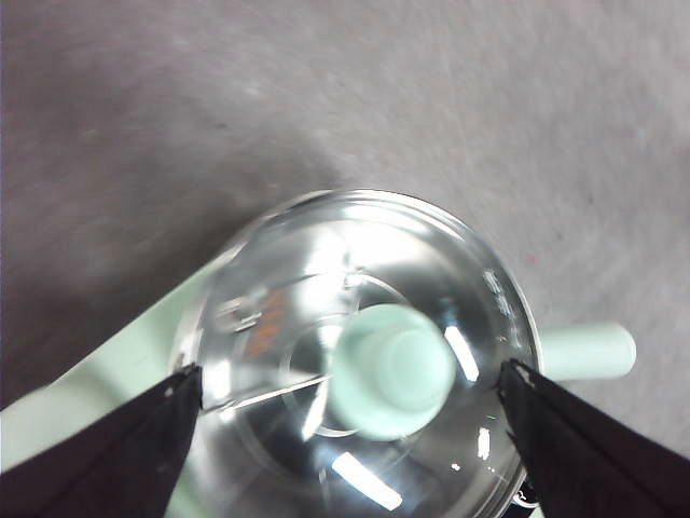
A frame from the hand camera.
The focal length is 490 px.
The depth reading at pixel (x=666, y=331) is 43.1 centimetres.
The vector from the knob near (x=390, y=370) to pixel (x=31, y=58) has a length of 33.8 centimetres.
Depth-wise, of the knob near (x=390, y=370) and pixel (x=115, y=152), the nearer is the knob near (x=390, y=370).
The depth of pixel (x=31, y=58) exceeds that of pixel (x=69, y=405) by 11.6 centimetres.
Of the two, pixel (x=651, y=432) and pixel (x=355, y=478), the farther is pixel (x=651, y=432).
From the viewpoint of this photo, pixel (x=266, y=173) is 36.3 centimetres away.
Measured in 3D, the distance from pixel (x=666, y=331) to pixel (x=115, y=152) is 46.7 centimetres.
